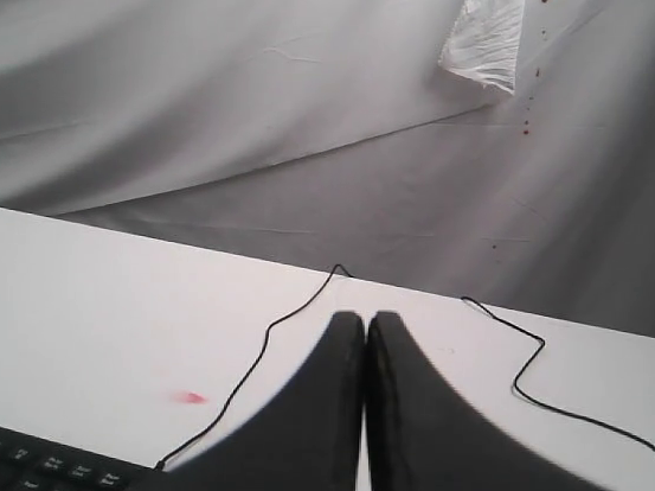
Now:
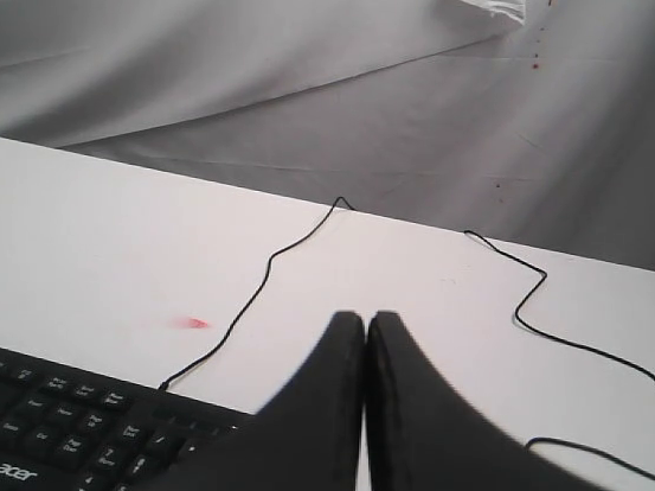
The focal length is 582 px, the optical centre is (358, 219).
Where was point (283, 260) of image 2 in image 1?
[281, 329]
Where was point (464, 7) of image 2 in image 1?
[457, 79]
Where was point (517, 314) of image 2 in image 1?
[515, 384]
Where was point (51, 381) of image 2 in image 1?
[47, 461]
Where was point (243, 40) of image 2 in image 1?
[244, 111]
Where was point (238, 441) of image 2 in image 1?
on the gripper
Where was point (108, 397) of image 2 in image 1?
[104, 478]
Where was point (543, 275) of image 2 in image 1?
[541, 343]
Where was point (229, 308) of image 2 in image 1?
[226, 381]
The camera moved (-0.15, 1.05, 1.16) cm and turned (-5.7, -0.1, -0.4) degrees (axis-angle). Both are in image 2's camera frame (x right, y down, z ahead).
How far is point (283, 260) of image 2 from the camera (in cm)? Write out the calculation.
Same point in image 1: (281, 329)
Lens distortion: small
Without the rotation = (281, 329) rotated by (5.7, 0.1, 0.4) degrees = (283, 269)
Disparity in y = 269 - 260 = 9 px, too small to triangulate
Estimated depth ≈ 58.8 cm
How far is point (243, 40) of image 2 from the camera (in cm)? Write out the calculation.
Same point in image 1: (244, 111)
Lens distortion: small
Without the rotation = (244, 111) rotated by (5.7, 0.1, 0.4) degrees = (243, 49)
Disparity in y = 49 - 40 = 9 px, too small to triangulate
Estimated depth ≈ 112.7 cm
